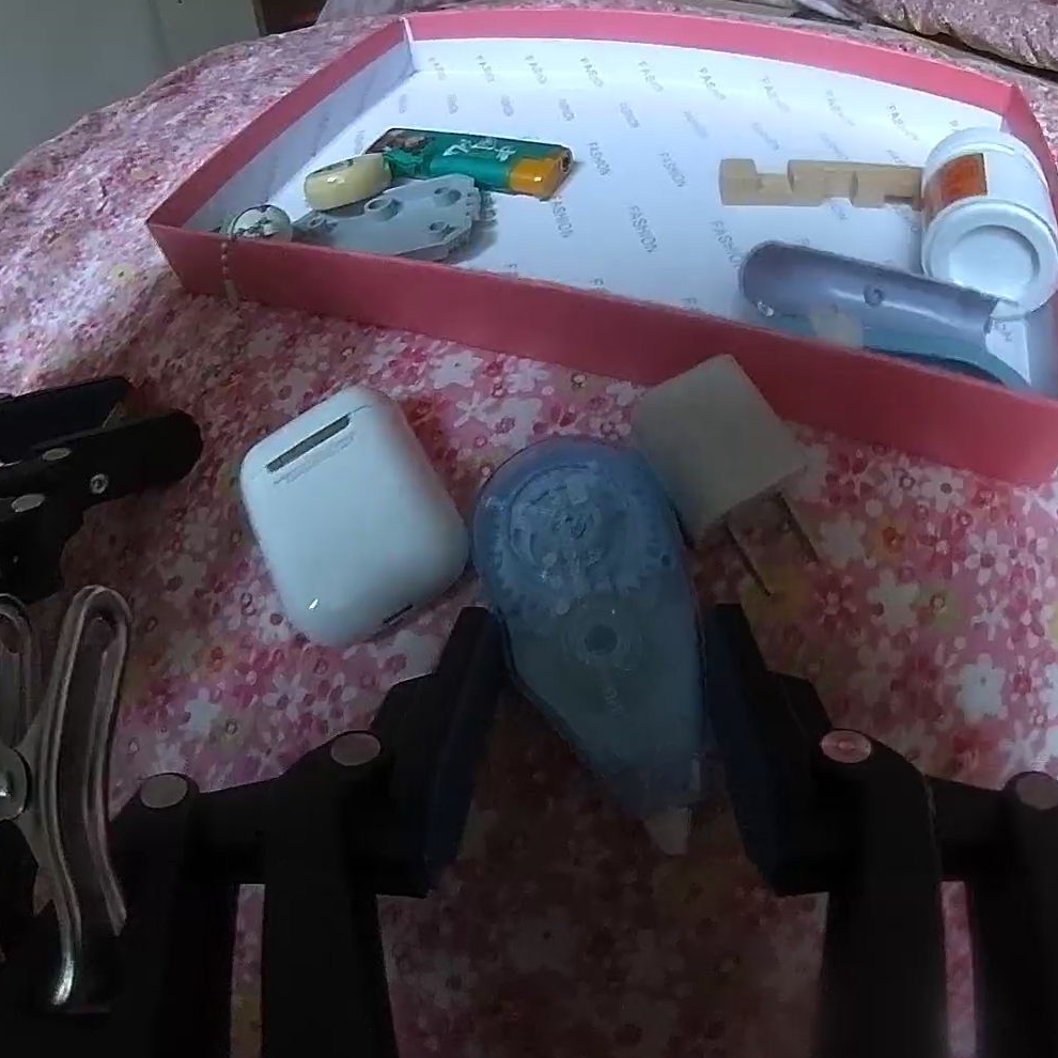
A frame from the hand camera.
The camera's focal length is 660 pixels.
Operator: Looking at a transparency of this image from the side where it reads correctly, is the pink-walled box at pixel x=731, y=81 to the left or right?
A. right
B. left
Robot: A
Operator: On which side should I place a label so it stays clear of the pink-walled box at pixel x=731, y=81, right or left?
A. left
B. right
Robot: A
